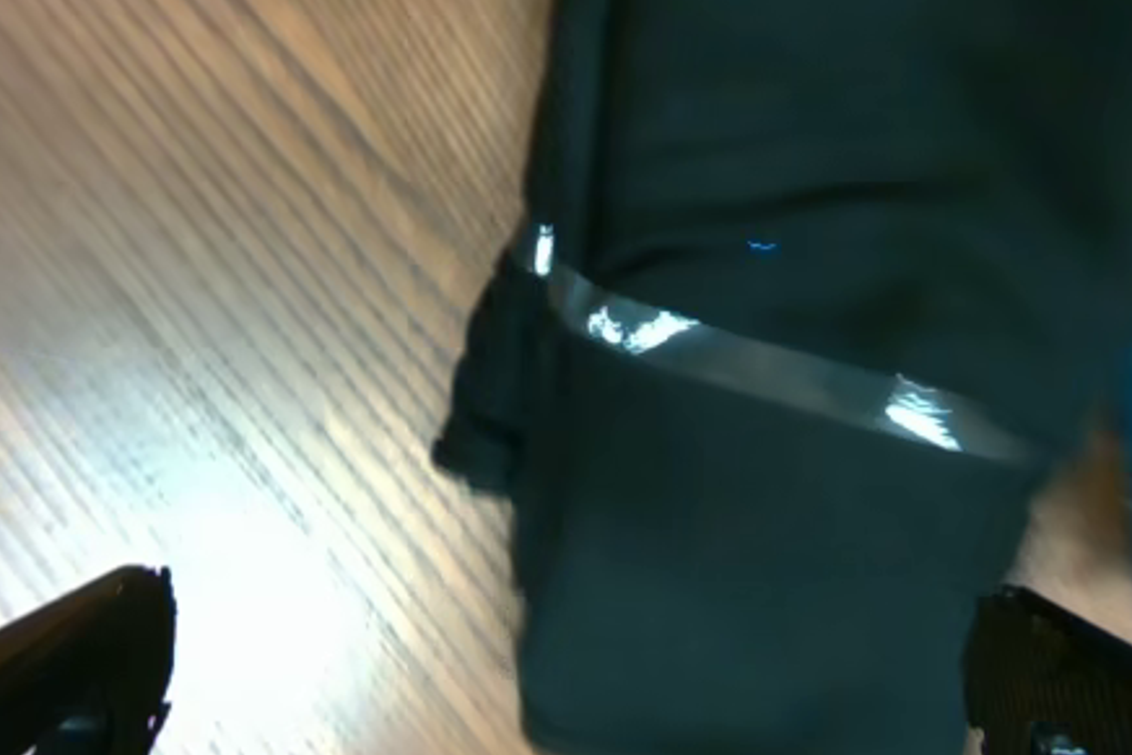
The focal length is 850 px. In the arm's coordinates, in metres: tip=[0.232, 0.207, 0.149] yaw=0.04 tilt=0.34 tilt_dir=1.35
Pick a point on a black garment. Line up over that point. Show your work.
Black garment: at (917, 53)
Where the gripper would land: (530, 394)
Offset right in the picture: about 0.086 m
Offset up in the picture: about 0.082 m
Picture right, in the arm's axes = (cos(yaw), sin(yaw)) = (cos(0.04), sin(0.04)) = (0.999, 0.040)
Picture up, in the arm's axes = (-sin(yaw), cos(yaw)) = (-0.040, 0.999)
Move = offset right * picture right + offset up * picture up = 0.086 * (0.999, 0.040) + 0.082 * (-0.040, 0.999) = (0.083, 0.085) m
New position = tip + move = (0.232, 0.207) + (0.083, 0.085) = (0.315, 0.292) m
Distance to move = sqrt(0.083^2 + 0.085^2) = 0.119 m
Lined up to begin with (within 0.02 m)? 0.119 >= 0.02, so no
